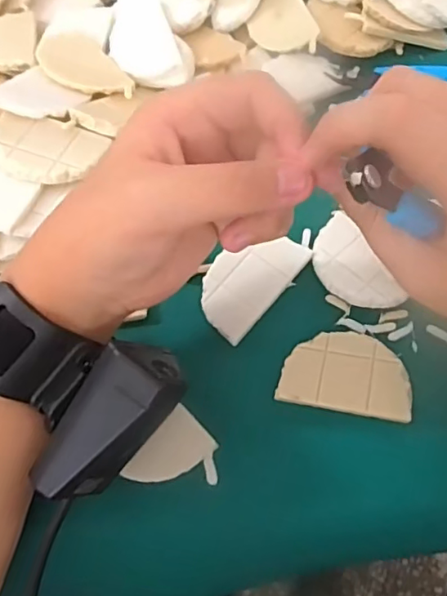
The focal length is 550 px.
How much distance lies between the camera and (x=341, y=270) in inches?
11.93

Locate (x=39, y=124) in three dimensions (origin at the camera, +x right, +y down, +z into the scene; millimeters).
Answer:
(-104, -104, 343)

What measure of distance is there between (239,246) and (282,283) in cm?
7.9

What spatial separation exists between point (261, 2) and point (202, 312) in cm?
24.0

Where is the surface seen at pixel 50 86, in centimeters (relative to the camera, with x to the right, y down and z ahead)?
(-10.3, -13.3, 35.9)

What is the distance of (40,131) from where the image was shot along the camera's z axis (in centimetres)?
34.3

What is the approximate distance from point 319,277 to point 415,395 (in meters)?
0.08

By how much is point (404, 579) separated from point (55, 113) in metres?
0.88

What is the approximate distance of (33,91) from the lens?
1.162 feet

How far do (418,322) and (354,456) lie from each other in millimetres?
81

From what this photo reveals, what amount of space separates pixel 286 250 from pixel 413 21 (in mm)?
200

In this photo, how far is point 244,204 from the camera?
20.2 cm

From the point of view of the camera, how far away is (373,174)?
0.16 meters

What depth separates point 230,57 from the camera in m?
0.38

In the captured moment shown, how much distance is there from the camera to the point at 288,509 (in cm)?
27.4

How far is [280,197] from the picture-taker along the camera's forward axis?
20.1 centimetres

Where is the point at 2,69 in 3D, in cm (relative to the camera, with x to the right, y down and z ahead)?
(-14.0, -15.2, 38.4)

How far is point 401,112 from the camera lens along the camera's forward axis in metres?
0.16
